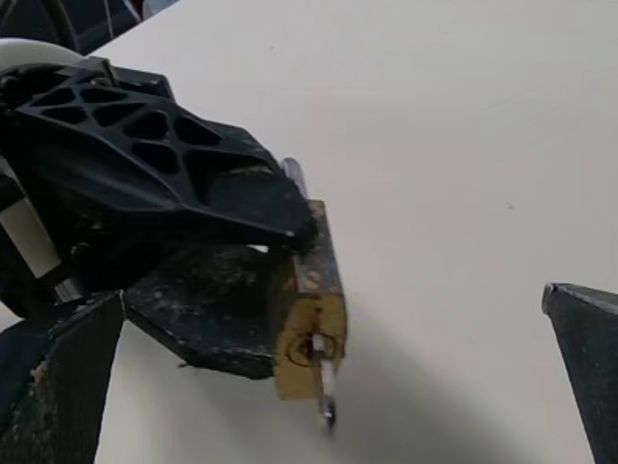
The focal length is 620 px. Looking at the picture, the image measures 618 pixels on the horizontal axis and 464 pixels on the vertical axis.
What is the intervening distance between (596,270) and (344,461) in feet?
0.365

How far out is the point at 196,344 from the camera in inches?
5.24

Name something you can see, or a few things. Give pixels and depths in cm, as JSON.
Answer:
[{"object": "key", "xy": [327, 388], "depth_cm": 12.2}]

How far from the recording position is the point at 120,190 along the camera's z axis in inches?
4.44

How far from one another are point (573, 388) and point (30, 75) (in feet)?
0.408

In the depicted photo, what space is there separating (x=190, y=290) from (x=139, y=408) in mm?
141

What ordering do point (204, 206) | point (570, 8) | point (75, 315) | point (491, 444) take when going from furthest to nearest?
point (570, 8) > point (491, 444) > point (204, 206) > point (75, 315)

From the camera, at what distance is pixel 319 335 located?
0.113 metres

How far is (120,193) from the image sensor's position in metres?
0.112

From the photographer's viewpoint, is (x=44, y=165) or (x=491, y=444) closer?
(x=44, y=165)

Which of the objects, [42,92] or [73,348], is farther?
[42,92]

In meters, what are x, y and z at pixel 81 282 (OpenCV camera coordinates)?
(-0.051, 0.011, 0.137)

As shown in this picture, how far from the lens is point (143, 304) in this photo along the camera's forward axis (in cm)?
13.8

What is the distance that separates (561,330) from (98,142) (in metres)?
0.087

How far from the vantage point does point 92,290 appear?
138mm

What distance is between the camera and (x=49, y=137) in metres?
0.118

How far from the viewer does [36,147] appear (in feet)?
0.393

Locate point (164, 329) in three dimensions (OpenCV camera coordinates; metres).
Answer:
(-0.033, 0.022, 0.138)
